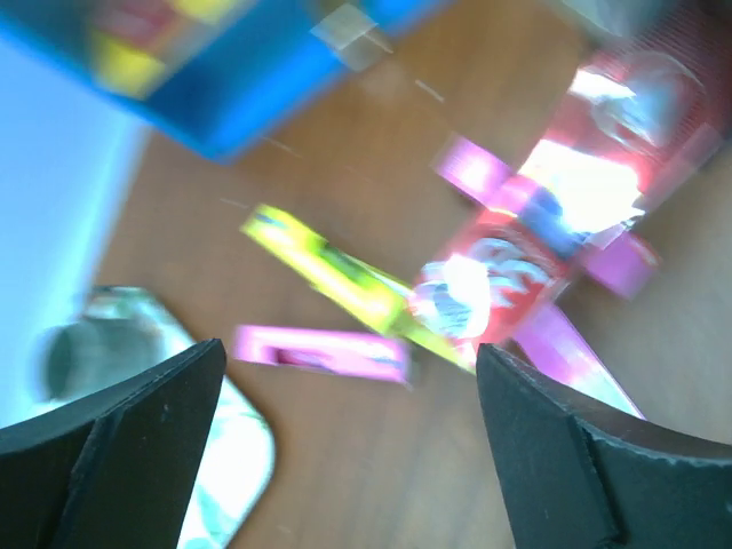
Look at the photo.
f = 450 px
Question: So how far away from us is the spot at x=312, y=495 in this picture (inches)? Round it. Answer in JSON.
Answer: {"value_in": 16}

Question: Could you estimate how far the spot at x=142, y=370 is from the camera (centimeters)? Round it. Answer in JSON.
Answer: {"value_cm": 46}

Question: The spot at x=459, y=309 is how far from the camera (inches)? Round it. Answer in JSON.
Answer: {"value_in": 9}

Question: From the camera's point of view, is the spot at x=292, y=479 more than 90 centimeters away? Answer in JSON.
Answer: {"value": false}

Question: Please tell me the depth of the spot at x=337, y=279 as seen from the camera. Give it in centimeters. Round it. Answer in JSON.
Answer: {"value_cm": 34}

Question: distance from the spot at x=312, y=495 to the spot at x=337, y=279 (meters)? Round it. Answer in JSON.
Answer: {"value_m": 0.20}

